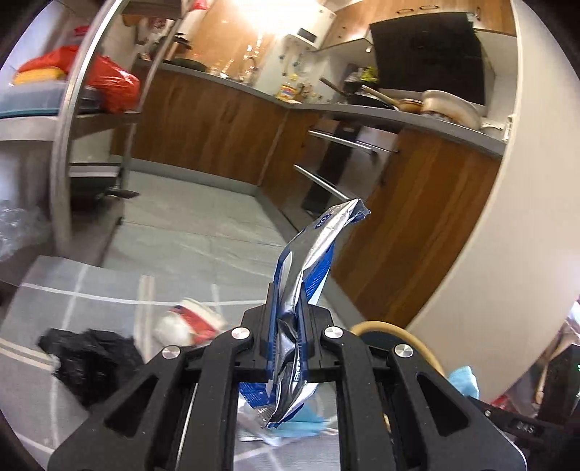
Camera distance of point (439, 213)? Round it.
52 cm

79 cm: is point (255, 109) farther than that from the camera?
Yep

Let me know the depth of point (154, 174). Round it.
134 cm

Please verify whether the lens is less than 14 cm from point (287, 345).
Yep

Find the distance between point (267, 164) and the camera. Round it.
166 cm

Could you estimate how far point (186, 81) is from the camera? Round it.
110 cm

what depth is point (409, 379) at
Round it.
5 cm

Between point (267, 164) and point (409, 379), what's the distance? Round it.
173 cm

